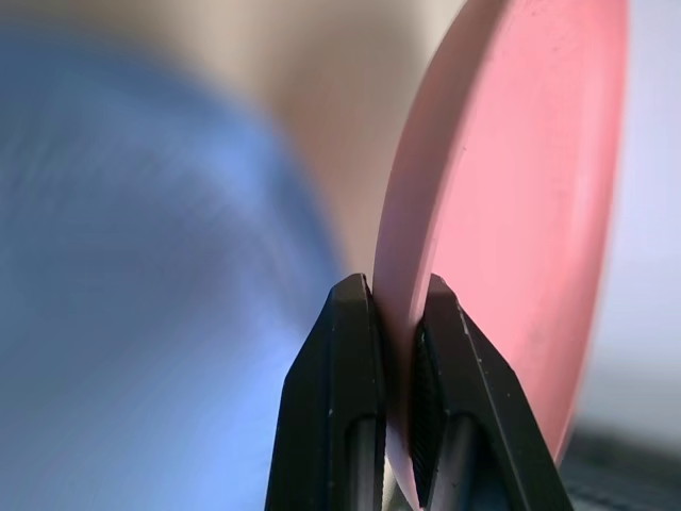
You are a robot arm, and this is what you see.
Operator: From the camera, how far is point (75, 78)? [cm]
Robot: around 10.3 centimetres
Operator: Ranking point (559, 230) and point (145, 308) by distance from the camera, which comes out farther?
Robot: point (559, 230)
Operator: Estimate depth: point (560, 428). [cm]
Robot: around 20.5 centimetres
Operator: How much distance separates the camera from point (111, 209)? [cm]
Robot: around 11.0 centimetres
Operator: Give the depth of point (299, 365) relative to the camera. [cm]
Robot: around 6.7 centimetres
